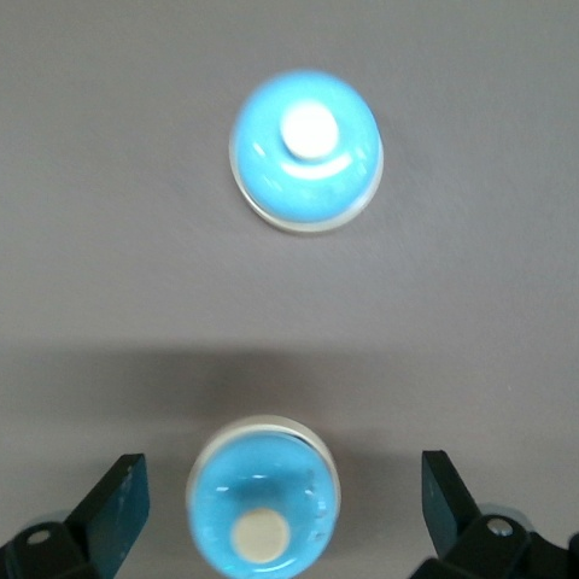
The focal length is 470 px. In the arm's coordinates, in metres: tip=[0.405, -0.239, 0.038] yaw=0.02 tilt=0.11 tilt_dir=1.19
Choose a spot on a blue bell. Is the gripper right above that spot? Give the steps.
Blue bell: at (265, 508)
Where the gripper would land: (285, 439)
Gap right in the picture: about -0.006 m
Gap up in the picture: about -0.020 m
Picture right, in the arm's axes = (cos(yaw), sin(yaw)) = (cos(0.02), sin(0.02)) = (1.000, 0.020)
Picture up, in the arm's axes = (-sin(yaw), cos(yaw)) = (-0.020, 1.000)
Move = gap right * picture right + gap up * picture up = -0.006 * (1.000, 0.020) + (-0.020) * (-0.020, 1.000) = (-0.006, -0.020) m
New position = tip + move = (0.405, -0.239) + (-0.006, -0.020) = (0.399, -0.259) m
Distance to move = sqrt((-0.006)^2 + (-0.020)^2) = 0.021 m
Lined up (within 0.02 m)? 0.021 >= 0.02, so no
